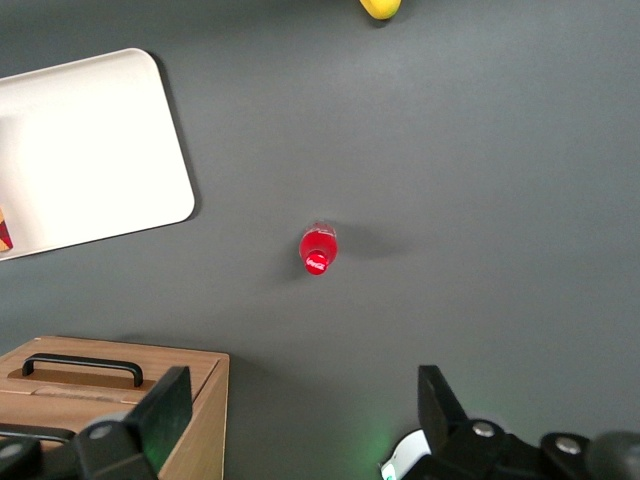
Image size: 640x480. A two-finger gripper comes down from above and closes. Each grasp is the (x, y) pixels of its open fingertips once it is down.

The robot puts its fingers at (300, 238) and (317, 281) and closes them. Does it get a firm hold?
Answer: Yes

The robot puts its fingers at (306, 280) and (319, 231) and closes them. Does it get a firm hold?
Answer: Yes

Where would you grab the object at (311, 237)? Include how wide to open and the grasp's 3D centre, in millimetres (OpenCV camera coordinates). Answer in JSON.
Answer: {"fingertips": [[310, 229], [330, 281]], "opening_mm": 75, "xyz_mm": [-5, 20, 504]}

